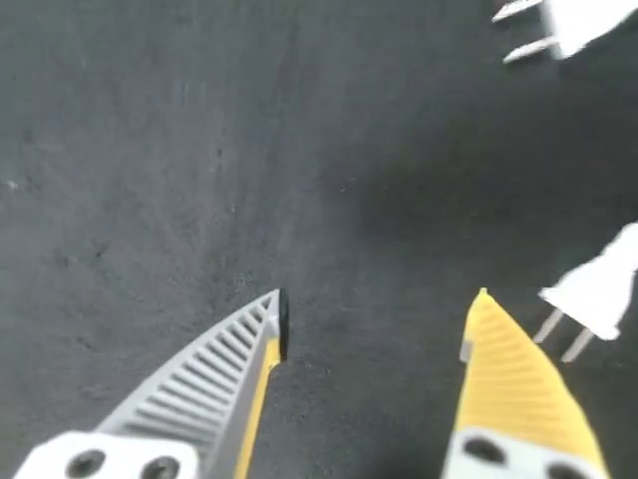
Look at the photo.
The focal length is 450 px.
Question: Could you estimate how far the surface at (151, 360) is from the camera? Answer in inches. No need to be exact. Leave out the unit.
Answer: 7

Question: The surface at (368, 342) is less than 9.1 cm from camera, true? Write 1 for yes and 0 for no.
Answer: 0

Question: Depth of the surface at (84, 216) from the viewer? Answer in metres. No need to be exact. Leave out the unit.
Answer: 0.16

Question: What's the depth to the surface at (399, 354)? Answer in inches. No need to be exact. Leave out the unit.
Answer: 7

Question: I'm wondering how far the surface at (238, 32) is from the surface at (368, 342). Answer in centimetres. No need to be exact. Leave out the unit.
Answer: 12

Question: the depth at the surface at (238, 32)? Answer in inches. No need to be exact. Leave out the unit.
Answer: 5

